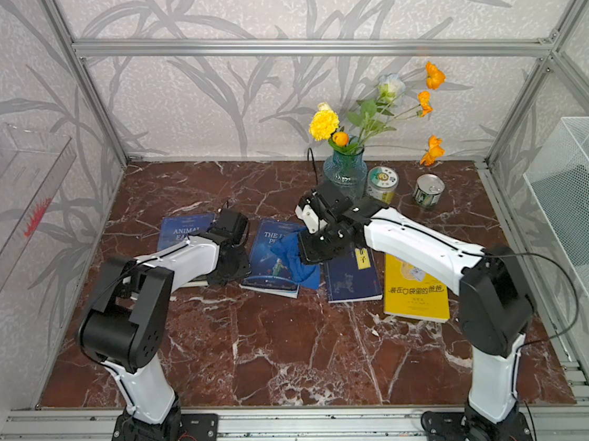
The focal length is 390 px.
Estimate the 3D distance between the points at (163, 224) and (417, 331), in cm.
70.5
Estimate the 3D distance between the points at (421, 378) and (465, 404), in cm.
15.7
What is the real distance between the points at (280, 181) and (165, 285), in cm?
71.3
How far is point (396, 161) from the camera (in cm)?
124.8
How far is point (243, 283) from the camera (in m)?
0.952
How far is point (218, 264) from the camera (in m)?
0.698
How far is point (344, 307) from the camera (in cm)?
92.3
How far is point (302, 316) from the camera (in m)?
0.910
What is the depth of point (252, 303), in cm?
93.2
